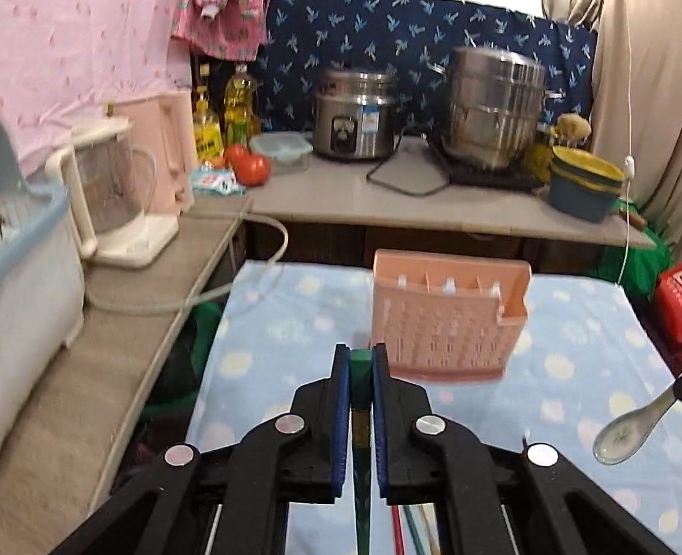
What's the depth of the surface at (371, 208) in this frame in cm? Just the number.
77.3
Find the distance between the surface at (320, 511) and the camera. [cm] Just the number.
30.6
How far do you reckon the surface at (118, 184) is from the surface at (371, 208) in cm? Just the number.
51.2
In the actual world, the surface at (535, 5) is how far from the surface at (281, 318) in cm? Just the number.
142.6
